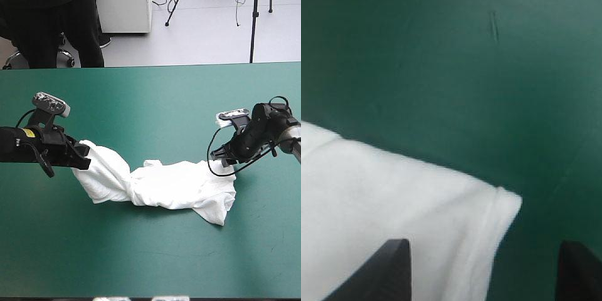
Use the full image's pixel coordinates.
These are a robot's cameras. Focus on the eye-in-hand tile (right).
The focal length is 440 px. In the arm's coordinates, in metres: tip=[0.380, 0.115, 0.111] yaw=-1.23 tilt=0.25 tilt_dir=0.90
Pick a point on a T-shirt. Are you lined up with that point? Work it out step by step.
T-shirt: at (329, 195)
Going straight down, the gripper lands at: (490, 251)
Offset right in the image ≈ -0.054 m
Offset up in the image ≈ 0.015 m
Image right, in the arm's axes = (cos(yaw), sin(yaw)) = (cos(-1.23), sin(-1.23)) = (0.334, -0.942)
Image up, in the arm's axes = (-sin(yaw), cos(yaw)) = (0.942, 0.334)
Move = offset right × image right + offset up × image up = -0.054 × (0.334, -0.942) + 0.015 × (0.942, 0.334) = (-0.004, 0.056) m
Target = tip + move = (0.380, 0.115) + (-0.004, 0.056) = (0.376, 0.171) m
Distance to move = √((-0.004)² + 0.056²) = 0.056 m
Lined up (within 0.02 m)? 0.056 ≥ 0.02, so no
